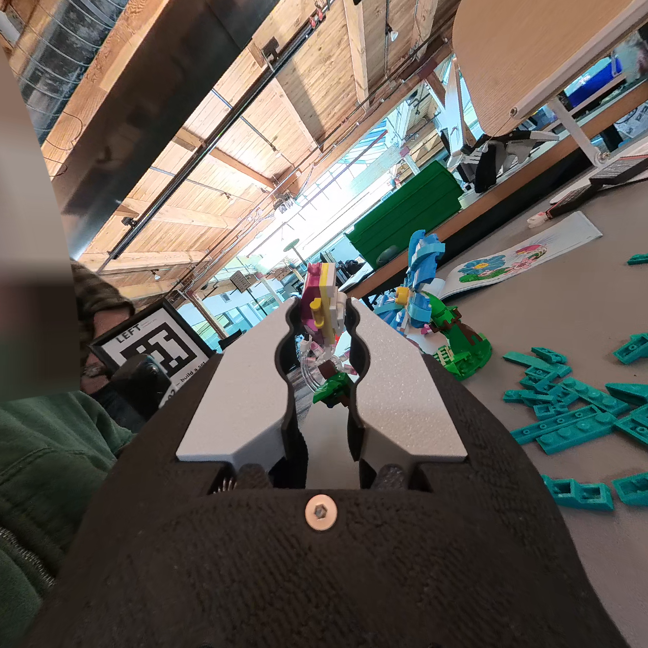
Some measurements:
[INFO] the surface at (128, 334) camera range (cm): 82.1
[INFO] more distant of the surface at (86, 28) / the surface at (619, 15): surface at (86, 28)
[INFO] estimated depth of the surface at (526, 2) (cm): 38.8
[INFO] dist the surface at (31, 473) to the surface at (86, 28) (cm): 232.1
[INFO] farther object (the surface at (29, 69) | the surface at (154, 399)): surface at (29, 69)
